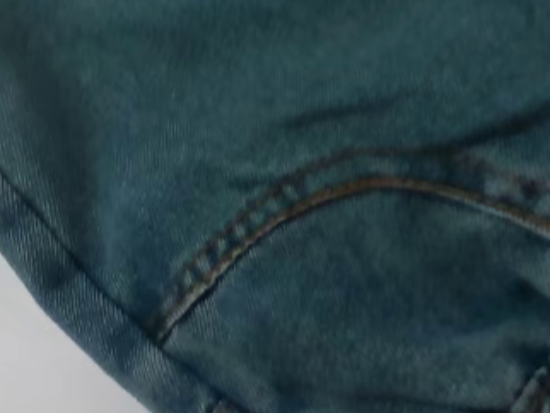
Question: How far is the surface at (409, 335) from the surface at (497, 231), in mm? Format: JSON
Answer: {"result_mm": 31}

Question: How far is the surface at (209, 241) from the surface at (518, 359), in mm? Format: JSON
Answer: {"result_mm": 81}

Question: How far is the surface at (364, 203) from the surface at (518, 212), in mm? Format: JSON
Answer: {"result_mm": 36}

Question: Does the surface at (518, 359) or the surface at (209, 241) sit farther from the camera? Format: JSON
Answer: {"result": "surface at (209, 241)"}

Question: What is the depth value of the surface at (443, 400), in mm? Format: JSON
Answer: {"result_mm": 229}

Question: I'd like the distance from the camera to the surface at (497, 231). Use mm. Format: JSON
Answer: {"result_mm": 234}

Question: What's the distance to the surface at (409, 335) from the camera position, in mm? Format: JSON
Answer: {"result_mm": 236}

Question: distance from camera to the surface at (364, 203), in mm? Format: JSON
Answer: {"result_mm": 248}

